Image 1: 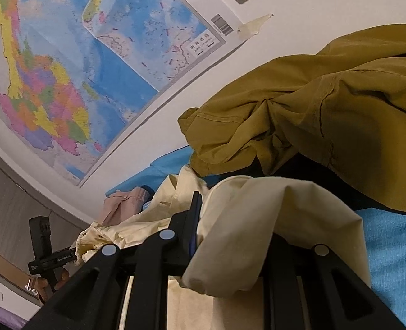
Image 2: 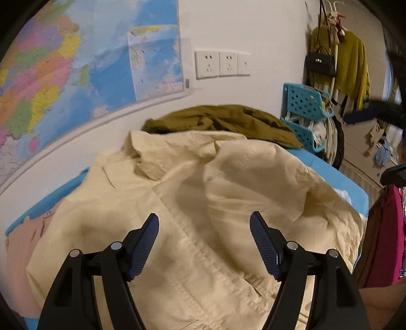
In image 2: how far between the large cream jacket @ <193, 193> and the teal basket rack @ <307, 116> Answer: About 76.4 cm.
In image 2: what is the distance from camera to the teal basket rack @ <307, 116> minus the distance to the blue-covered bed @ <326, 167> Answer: About 30.8 cm.
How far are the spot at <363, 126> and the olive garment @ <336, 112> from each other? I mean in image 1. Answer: About 1.9 cm.
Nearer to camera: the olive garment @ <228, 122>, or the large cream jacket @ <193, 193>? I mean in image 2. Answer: The large cream jacket.
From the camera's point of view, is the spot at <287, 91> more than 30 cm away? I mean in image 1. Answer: No.
